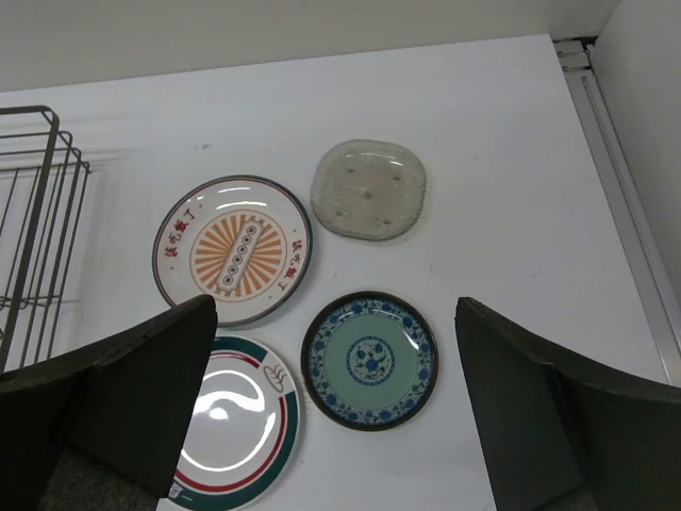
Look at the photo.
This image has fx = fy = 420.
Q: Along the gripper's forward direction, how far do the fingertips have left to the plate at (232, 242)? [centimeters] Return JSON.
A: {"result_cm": 27.1}
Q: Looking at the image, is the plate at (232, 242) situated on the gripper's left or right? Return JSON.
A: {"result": "left"}
